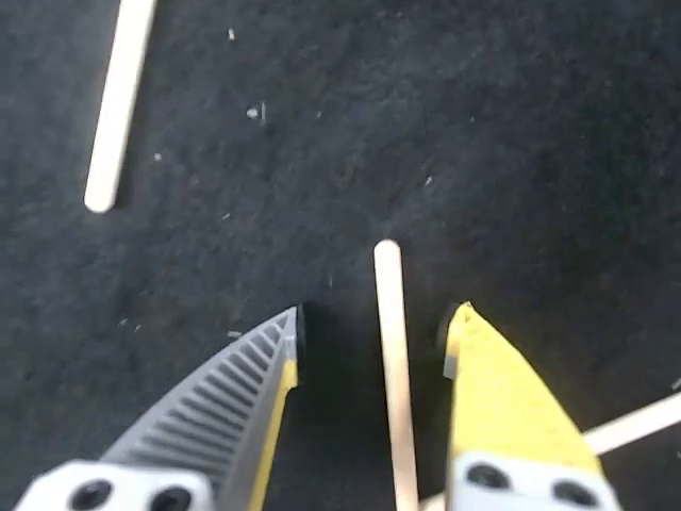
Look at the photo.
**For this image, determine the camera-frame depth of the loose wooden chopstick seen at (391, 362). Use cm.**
12.2

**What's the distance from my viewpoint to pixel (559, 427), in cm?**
8.6

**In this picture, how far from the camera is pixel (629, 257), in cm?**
11.7

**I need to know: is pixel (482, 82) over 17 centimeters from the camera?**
No.

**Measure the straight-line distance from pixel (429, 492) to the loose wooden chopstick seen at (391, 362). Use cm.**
4.2

